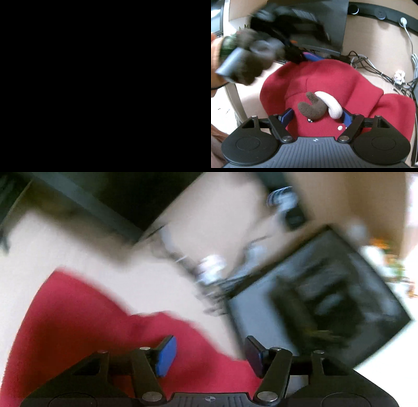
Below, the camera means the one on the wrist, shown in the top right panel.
I'm checking: point column 322, row 14 further than 45 cm from the camera? Return a boolean.
false

From where this photo was taken, how far away is point column 367, row 122 (centimetres)? Number only.
8.2

Next: the beige table at column 372, row 42 or point column 325, row 55, which is closer to the camera?
beige table at column 372, row 42

depth of point column 387, row 45
Measure in centimetres. Number only.
34.5

What's the range from the camera to point column 387, row 41 (centimetres)? Number only.
33.8

At what distance from the camera does point column 386, row 89 appear (centimetres)? Number only.
34.1

How far away does point column 383, row 31 sit from the point where this was shot (centimetres)? Number only.
32.4

Estimate the real-world distance between the beige table at column 372, row 42 and point column 322, row 14. Measure in centimetres. Number only.
28.2

